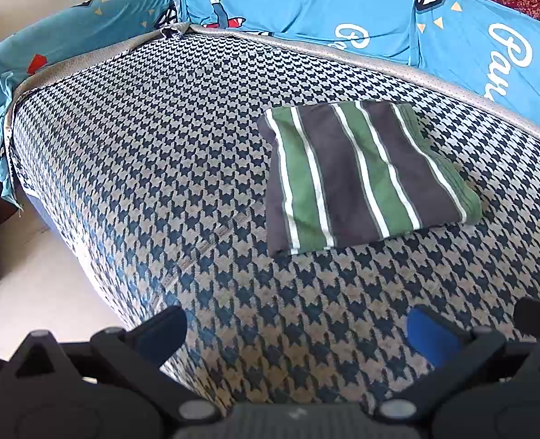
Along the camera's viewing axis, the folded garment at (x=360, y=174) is 32 cm out.
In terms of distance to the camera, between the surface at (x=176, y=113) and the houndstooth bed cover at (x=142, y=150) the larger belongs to the surface at (x=176, y=113).
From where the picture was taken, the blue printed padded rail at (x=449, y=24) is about 45 cm away.
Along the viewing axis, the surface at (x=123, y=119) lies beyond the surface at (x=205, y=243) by 19 cm.
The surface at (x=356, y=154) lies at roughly 32 cm from the camera.
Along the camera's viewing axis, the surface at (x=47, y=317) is 68 cm out.
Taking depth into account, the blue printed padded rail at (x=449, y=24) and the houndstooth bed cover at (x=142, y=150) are 53 cm apart.
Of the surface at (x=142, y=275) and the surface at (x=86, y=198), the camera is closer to the surface at (x=142, y=275).
